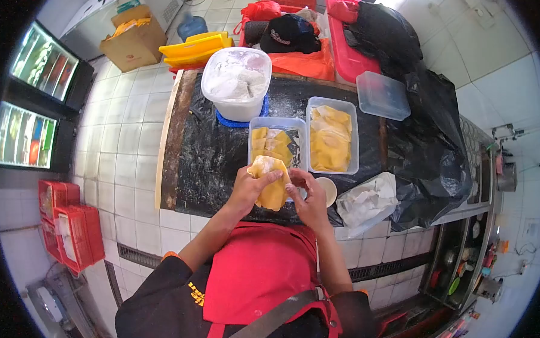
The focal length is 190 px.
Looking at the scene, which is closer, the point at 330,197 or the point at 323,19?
the point at 330,197

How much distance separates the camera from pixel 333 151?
52.4 cm

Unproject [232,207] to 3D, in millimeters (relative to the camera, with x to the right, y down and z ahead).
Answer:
(-76, 79, 367)

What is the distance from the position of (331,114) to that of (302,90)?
0.135m

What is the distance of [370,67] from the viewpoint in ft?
2.032

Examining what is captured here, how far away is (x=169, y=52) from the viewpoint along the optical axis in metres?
0.616

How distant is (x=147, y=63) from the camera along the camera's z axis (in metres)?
1.353

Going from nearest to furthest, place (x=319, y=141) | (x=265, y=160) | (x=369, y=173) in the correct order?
(x=265, y=160), (x=319, y=141), (x=369, y=173)

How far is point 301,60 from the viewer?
26.07 inches

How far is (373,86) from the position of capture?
0.551 meters

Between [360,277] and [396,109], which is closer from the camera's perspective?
[396,109]

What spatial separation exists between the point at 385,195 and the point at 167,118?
2.711 ft

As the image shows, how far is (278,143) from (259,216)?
23.1 cm

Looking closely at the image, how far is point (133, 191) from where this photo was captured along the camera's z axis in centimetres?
130.9

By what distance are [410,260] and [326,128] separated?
6.761 feet

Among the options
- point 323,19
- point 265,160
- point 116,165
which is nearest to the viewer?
point 265,160

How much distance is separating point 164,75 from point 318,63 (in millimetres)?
1506

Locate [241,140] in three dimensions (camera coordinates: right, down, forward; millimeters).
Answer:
(-89, -87, 570)

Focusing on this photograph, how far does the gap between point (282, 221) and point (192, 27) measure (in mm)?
1617

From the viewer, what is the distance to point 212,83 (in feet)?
1.427

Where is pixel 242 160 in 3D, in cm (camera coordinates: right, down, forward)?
(-8.6, -2.5, 57.1)

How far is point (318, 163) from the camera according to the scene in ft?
1.780

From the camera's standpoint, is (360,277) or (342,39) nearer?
(342,39)
